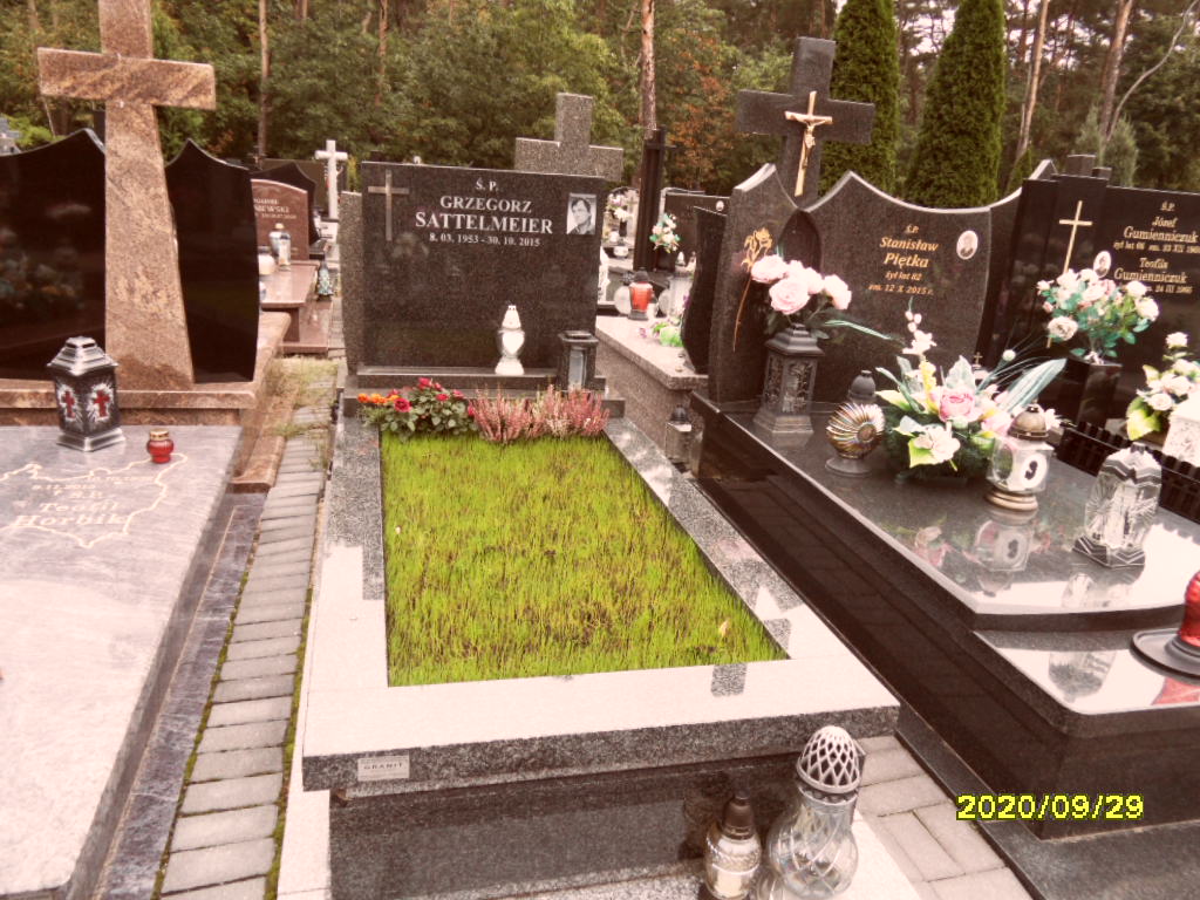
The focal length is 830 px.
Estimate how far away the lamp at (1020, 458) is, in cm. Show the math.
Endpoints: (1034, 404), (1008, 510)
Real size ≈ 32.8 cm
Apparent size = √((1034 - 1008)² + (510 - 404)²) = 109 px
Depth = focal length · real size / apparent size = 830 · 32.8 / 109 = 249.8 cm
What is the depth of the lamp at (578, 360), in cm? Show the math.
Endpoints: (578, 330), (578, 390)
Real size ≈ 23.7 cm
Apparent size = 390 - 330 = 60 px
Depth = focal length · real size / apparent size = 830 · 23.7 / 60 = 327.9 cm
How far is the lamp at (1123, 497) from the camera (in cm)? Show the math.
Endpoints: (1141, 442), (1105, 566)
Real size ≈ 34.1 cm
Apparent size = √((1141 - 1105)² + (566 - 442)²) = 129 px
Depth = focal length · real size / apparent size = 830 · 34.1 / 129 = 219.4 cm
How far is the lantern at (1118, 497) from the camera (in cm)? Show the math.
Endpoints: (1137, 441), (1106, 566)
Real size ≈ 34.1 cm
Apparent size = √((1137 - 1106)² + (566 - 441)²) = 129 px
Depth = focal length · real size / apparent size = 830 · 34.1 / 129 = 219.4 cm
